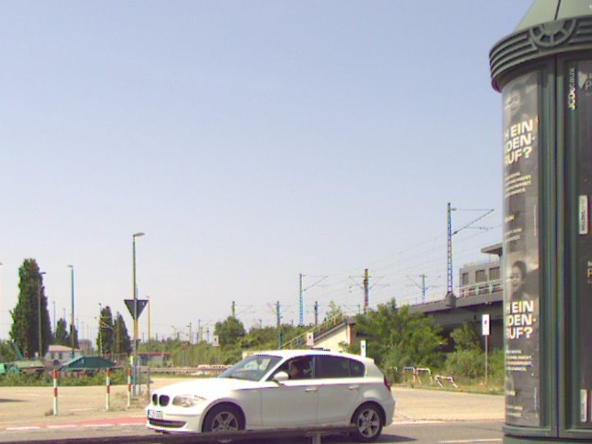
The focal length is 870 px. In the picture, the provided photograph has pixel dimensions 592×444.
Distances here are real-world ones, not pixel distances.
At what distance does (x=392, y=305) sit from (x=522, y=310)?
55813mm

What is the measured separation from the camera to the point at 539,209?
890 cm

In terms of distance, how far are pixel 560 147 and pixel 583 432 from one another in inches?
104

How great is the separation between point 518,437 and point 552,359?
2.72 feet

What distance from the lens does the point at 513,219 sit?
30.1 feet

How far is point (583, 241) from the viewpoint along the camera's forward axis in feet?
28.5

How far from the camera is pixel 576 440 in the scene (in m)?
8.46

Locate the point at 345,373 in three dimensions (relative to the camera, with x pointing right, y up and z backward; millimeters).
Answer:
(781, -2335, -13902)

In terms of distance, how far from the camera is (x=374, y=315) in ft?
210

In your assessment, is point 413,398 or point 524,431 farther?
point 413,398

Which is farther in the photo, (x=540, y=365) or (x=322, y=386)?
(x=322, y=386)

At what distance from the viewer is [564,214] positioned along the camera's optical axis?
347 inches

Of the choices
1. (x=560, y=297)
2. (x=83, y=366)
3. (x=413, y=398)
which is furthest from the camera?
(x=83, y=366)

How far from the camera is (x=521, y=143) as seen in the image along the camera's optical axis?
360 inches

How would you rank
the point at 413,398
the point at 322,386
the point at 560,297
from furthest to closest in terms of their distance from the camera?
the point at 413,398
the point at 322,386
the point at 560,297

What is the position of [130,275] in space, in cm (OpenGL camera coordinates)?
(-1169, -367, -6118)

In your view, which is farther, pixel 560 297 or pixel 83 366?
pixel 83 366

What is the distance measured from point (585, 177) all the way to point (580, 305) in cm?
118

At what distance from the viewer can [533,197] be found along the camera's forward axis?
8930mm

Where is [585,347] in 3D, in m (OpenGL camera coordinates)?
(2.76, -1.18, -8.59)

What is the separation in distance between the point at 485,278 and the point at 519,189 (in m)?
65.9

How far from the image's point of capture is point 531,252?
8.99 meters

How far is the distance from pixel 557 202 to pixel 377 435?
627 cm
